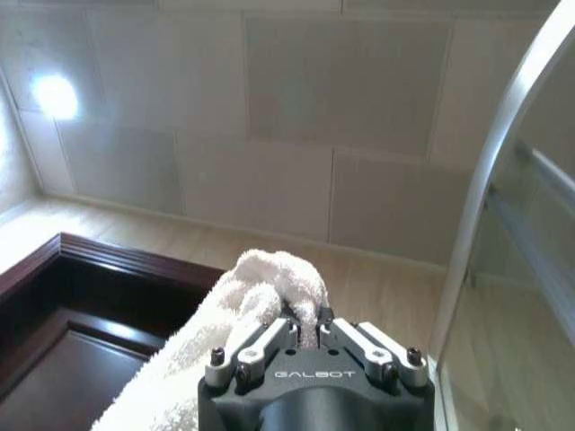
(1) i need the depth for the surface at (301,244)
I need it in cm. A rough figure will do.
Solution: 110
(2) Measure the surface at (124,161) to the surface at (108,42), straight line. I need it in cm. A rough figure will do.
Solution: 34
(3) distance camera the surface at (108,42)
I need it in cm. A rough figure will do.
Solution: 103
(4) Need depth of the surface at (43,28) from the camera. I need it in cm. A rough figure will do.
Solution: 108
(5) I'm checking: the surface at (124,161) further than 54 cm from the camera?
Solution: yes
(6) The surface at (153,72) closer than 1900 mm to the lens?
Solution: yes
